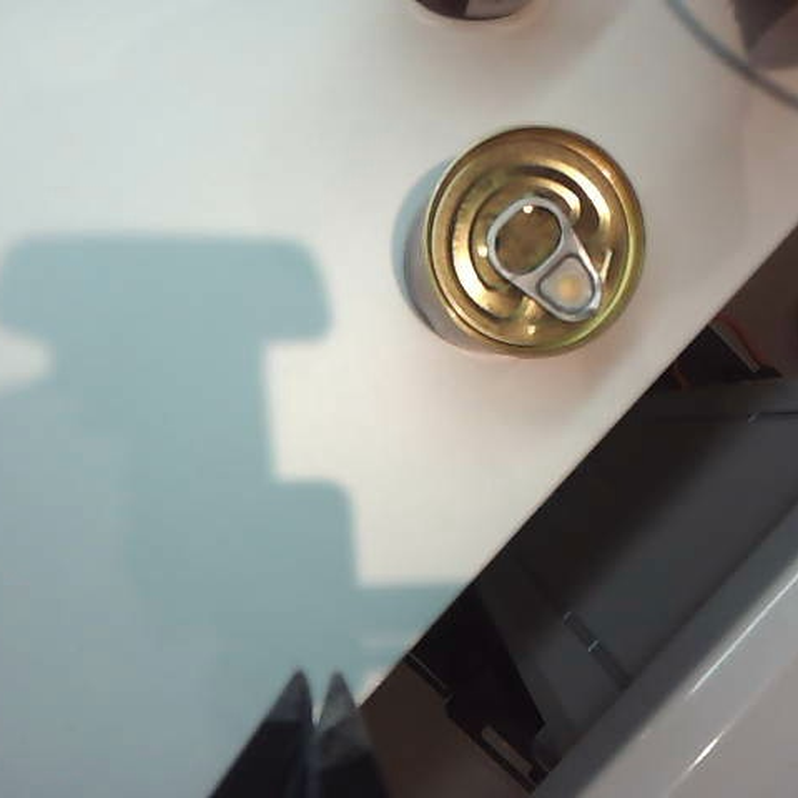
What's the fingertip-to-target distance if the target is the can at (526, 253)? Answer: approx. 4.8 in
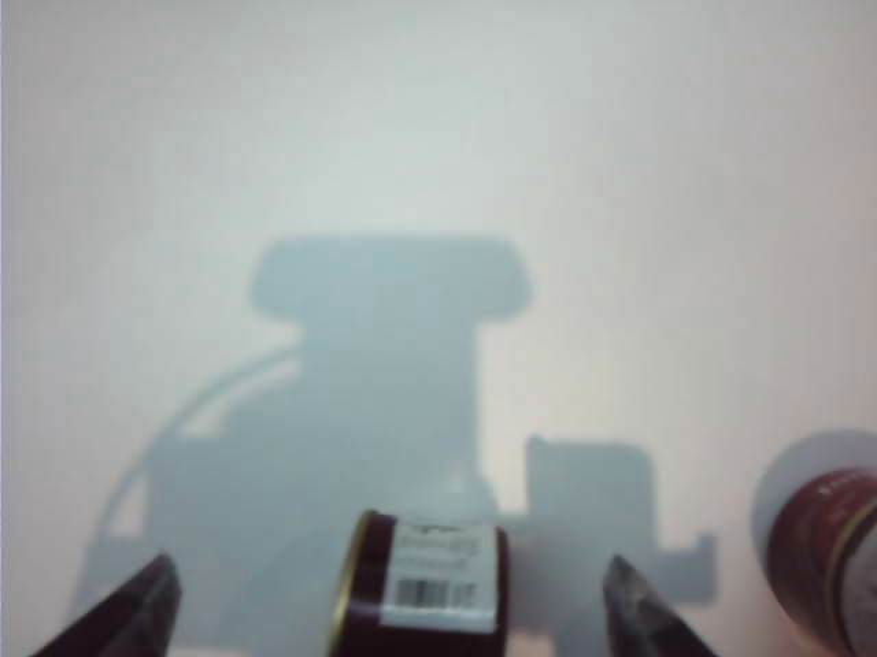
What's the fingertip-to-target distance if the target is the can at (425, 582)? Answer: approx. 1.7 in
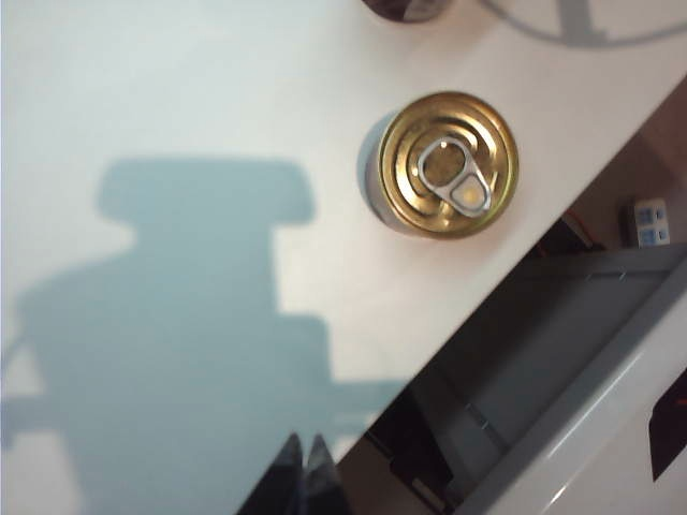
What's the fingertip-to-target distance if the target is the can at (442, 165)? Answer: approx. 4.8 in
